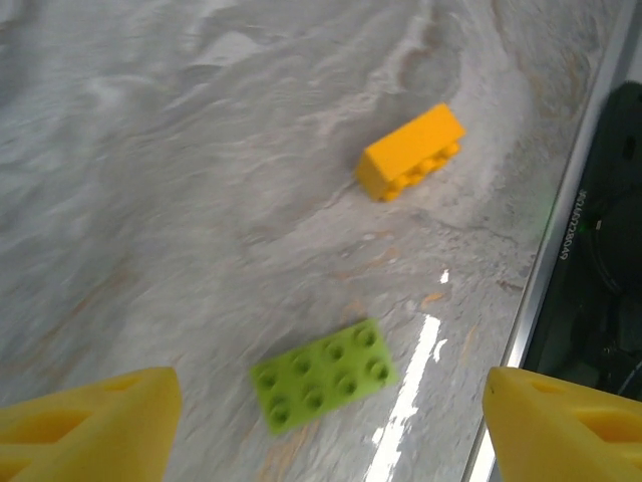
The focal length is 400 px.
[request] Please give distance of pixel [269, 365] from the flat lime plate seen at [323, 375]. (in millimeters)
[reply] Approximately 25 mm.
[request] Estimate the true distance between pixel [42, 134] and the orange brick seen at [411, 151]. (in millimeters)
[reply] Approximately 184 mm.
[request] What's the straight distance from pixel [65, 30] over to pixel [556, 187]? (in millimeters)
[reply] Approximately 283 mm.
[request] Distance from camera: which is greater, pixel [556, 187] or the flat lime plate seen at [323, 375]?
[reply] Pixel [556, 187].
[request] Check: pixel [269, 365] nearer than 80 mm to camera? Write 1 for yes and 0 for no.
[reply] 0
[request] Between pixel [405, 296] and pixel [454, 97], how far is it? (in millimeters)
[reply] Approximately 119 mm.
[request] Along the viewing direction, how far away is the orange brick seen at [411, 151]? (in millimeters)
[reply] Approximately 182 mm.
[request] What distance is pixel [223, 345] from the camera at? (in millimeters)
[reply] Approximately 186 mm.
